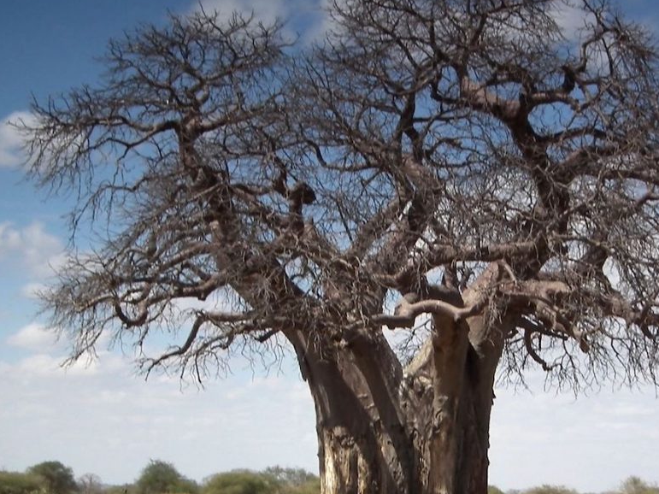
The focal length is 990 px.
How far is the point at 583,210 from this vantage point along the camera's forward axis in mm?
10048

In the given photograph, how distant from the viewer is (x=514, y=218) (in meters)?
10.1

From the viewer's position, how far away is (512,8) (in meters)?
11.3

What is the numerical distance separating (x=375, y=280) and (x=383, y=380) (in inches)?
64.0

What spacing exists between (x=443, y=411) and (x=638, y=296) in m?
2.48

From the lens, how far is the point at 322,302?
9.95 metres

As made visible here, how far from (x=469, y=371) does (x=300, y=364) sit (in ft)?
6.43

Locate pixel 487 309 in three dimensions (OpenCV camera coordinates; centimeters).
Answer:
(168, 67, 1042)

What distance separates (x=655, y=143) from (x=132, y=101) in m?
5.83

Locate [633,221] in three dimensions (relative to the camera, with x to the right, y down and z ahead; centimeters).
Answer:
(313, -26, 1009)

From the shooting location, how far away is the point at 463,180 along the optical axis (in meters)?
10.2

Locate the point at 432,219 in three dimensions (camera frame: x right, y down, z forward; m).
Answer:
(1.05, -0.28, 9.99)

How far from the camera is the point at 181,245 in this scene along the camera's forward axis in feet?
35.1

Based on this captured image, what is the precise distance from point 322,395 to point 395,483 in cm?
127

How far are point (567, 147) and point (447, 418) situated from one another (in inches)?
130

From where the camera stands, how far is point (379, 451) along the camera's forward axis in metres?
10.9

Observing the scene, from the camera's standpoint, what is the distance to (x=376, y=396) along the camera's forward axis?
36.0 feet

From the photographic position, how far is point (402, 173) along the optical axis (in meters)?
10.3
